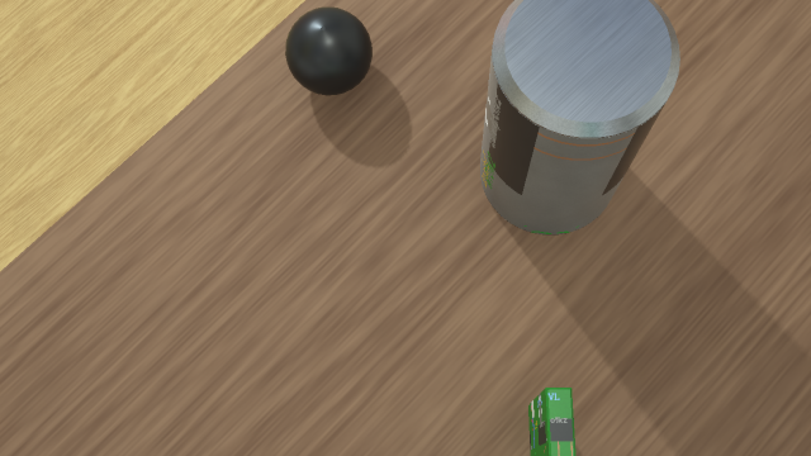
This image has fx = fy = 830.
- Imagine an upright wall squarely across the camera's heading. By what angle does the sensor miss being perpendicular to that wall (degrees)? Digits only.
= 18
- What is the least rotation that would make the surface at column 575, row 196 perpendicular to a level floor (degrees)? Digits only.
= 0
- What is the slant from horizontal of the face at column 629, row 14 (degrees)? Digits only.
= 0
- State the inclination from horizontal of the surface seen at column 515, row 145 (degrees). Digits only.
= 90
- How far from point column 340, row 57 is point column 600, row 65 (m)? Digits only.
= 0.143
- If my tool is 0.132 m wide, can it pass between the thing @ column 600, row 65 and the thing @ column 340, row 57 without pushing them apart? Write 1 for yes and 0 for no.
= 0
